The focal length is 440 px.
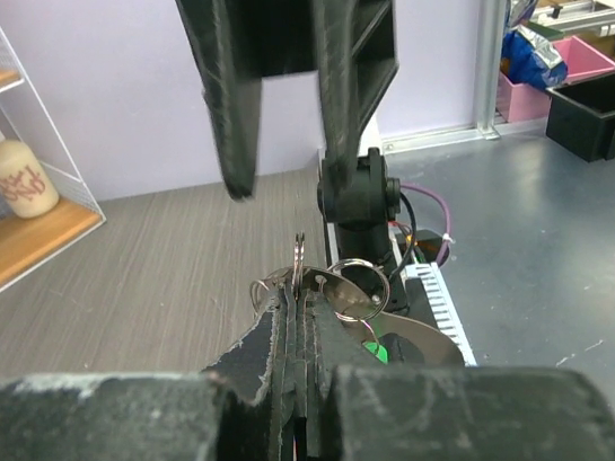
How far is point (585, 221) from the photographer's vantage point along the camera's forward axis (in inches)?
21.90

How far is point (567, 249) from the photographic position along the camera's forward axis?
52.5 centimetres

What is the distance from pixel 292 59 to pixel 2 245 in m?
0.737

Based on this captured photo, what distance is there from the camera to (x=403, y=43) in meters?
0.710

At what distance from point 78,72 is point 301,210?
0.421 m

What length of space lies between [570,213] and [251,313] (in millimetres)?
430

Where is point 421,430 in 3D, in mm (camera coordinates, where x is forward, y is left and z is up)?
(31, -8, -14)

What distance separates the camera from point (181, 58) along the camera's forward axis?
704 mm

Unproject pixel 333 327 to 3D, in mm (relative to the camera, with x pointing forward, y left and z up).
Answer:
(103, -6, -23)

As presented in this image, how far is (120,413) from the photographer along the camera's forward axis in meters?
0.032

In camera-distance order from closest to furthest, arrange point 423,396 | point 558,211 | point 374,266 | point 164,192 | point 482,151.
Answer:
1. point 423,396
2. point 374,266
3. point 558,211
4. point 482,151
5. point 164,192

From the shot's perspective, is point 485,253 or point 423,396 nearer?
point 423,396

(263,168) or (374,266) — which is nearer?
(374,266)

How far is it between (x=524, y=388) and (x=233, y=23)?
132 millimetres

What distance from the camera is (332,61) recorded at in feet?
0.395

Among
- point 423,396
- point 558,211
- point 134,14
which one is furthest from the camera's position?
point 134,14

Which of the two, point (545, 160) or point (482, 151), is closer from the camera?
point (545, 160)

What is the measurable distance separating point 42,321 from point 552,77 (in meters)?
0.841

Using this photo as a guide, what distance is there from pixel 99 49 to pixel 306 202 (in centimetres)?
39.9

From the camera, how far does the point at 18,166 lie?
0.724m

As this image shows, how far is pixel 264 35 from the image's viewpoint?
6.89 inches

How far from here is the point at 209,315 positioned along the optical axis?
54.0 centimetres

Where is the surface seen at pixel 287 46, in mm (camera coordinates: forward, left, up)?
(178, 8, 73)
